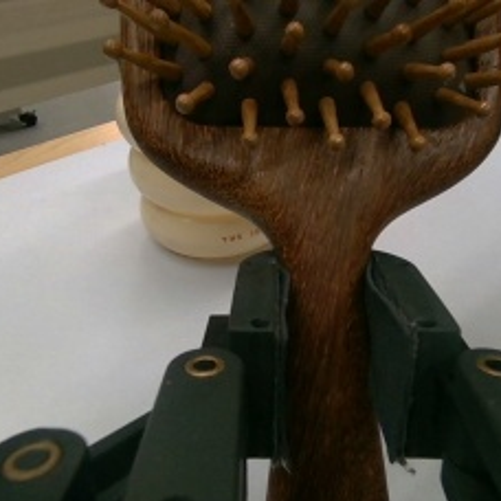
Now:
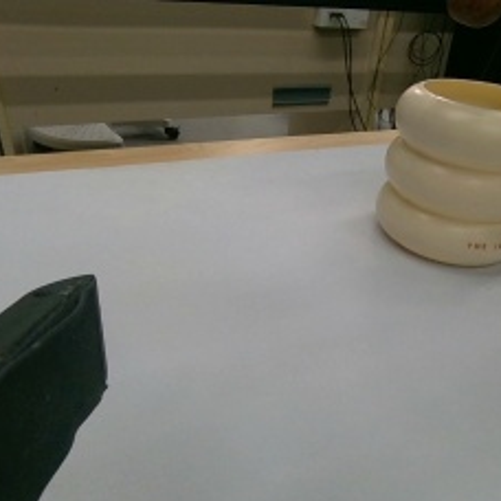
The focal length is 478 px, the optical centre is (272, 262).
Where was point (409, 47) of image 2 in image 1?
out of view
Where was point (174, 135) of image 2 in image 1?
[32, 121]
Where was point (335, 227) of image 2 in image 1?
[104, 242]
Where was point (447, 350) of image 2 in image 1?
hidden
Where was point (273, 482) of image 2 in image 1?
out of view
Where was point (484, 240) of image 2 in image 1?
[238, 230]
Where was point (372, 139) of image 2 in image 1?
hidden
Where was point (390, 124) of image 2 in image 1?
hidden
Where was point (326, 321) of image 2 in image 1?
[71, 368]
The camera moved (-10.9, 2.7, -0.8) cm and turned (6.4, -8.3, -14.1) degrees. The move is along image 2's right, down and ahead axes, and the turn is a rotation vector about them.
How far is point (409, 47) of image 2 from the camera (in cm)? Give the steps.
In image 1: out of view, so can't triangulate
Depth ≈ 161.8 cm
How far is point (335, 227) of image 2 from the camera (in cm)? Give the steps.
In image 1: (104, 242)
Lens distortion: small
With the camera's turn undone = (104, 242) rotated by (-6.4, 8.3, 14.1) degrees = (181, 264)
Disparity in x = 181 − 335 = -154 px
Pixels from centre = 181 − 272 = -91 px
Depth = (focal length × move right − pixels from centre × move ahead) ÷ disparity = (478 × (-10.9) − (-91) × (-0.8)) ÷ (-154) = (-5210.2 − 72.8) ÷ (-154) = -5283 ÷ (-154) = 34.3 cm
